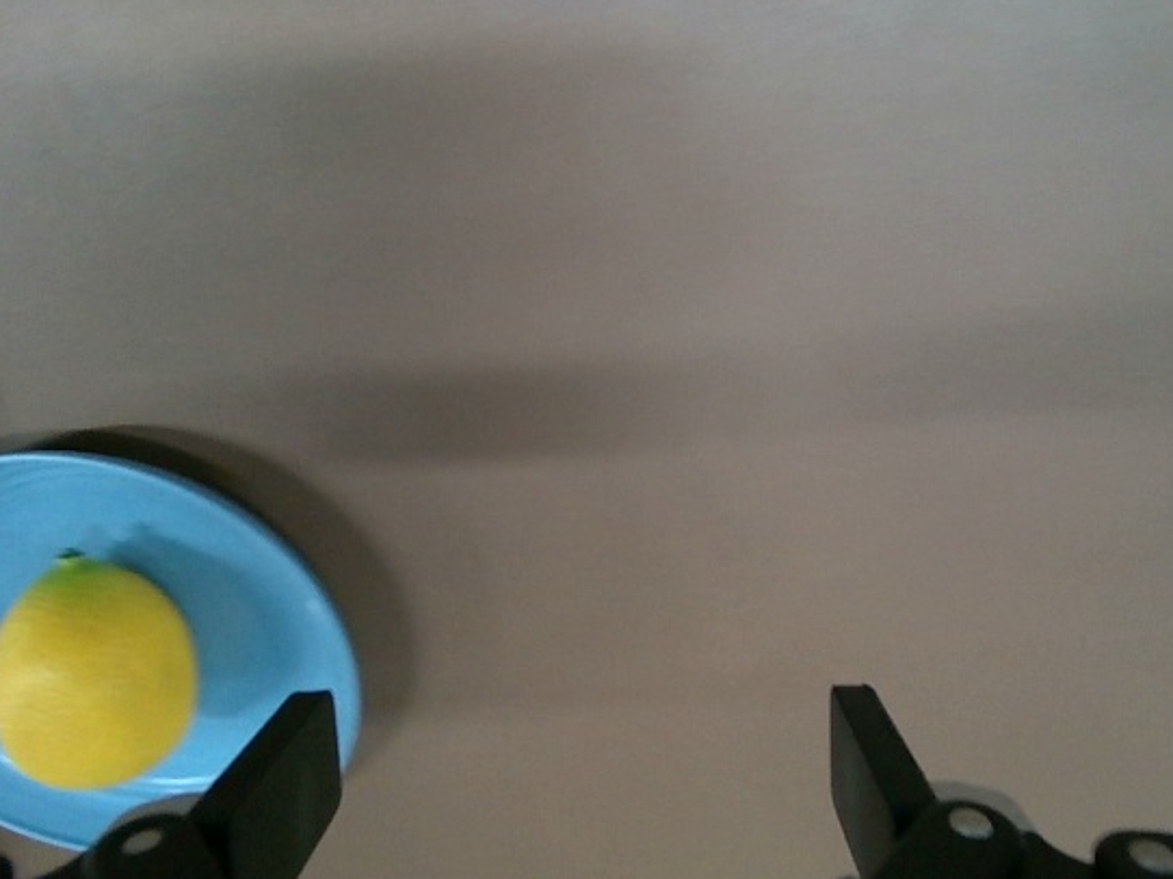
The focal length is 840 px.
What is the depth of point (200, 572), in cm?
32.8
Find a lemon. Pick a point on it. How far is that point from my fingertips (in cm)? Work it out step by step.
Where the fingertips would meet: pixel (586, 698), depth ~ 16.4 cm
Lemon: pixel (89, 659), depth ~ 28.7 cm
Ahead = object depth - fingertip depth = 28.7 - 16.4 = 12.3 cm
Right of the fingertips ~ -18.0 cm
Down from the fingertips ~ 3.2 cm
Distance = sqrt(ahead**2 + right**2 + down**2) = sqrt(12.3**2 + (-18.0)**2 + 3.2**2) = 22.0 cm
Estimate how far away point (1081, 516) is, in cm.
33.1
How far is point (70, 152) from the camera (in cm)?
27.5
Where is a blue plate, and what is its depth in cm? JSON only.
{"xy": [269, 628], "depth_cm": 33.7}
